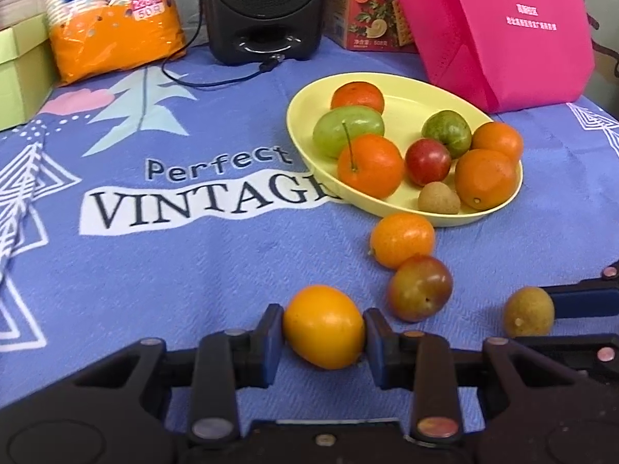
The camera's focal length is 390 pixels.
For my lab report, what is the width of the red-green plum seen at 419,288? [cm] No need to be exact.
3 centimeters
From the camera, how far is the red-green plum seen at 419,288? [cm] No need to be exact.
17 centimeters
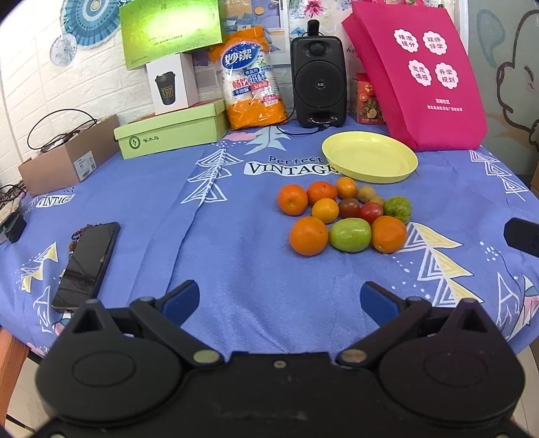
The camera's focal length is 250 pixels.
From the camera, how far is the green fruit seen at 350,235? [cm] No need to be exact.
26 centimeters
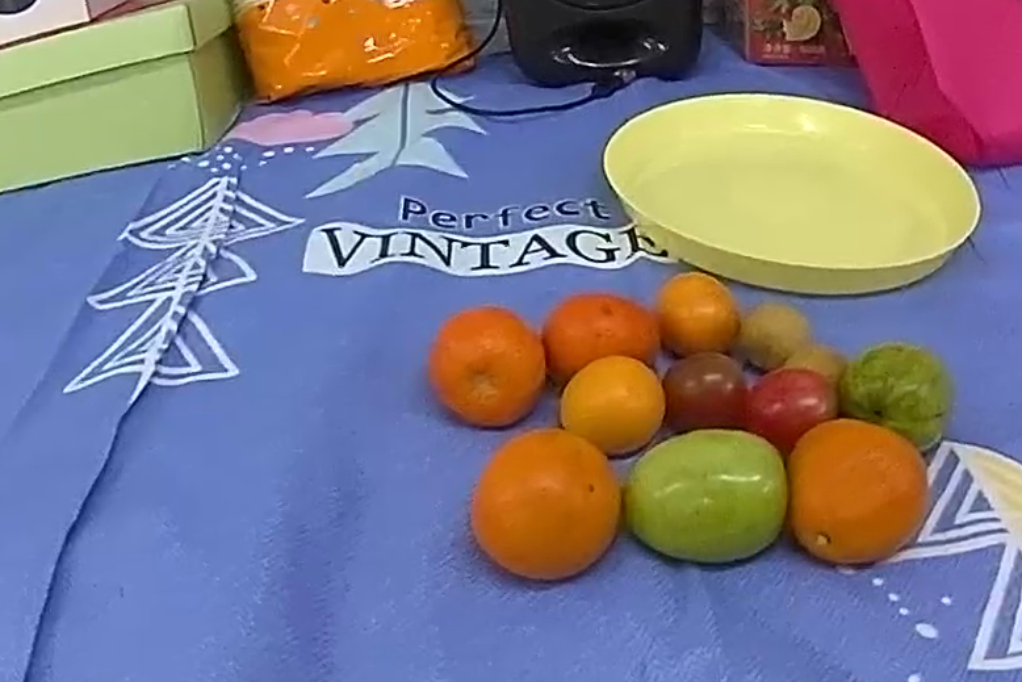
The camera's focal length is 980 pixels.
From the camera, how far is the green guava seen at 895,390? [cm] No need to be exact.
29 centimeters
